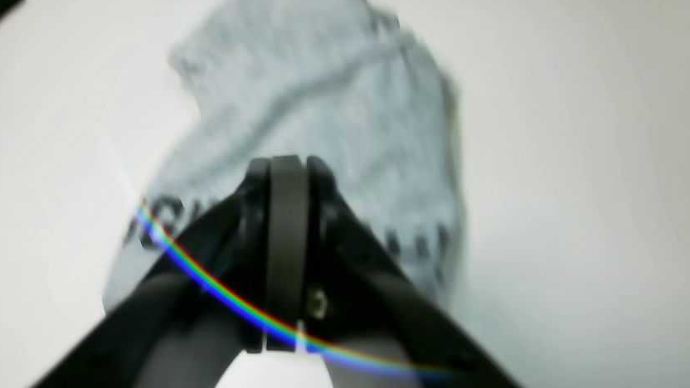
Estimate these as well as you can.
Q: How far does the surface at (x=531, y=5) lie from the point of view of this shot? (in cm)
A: 37.2 centimetres
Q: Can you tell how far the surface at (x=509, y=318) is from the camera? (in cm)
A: 23.7 centimetres
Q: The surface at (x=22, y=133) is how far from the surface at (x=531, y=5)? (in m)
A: 0.428 metres
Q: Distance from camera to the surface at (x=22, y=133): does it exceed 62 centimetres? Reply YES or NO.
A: NO
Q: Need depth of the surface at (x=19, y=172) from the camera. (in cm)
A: 33.3 centimetres
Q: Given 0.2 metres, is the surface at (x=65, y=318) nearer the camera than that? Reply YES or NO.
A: NO
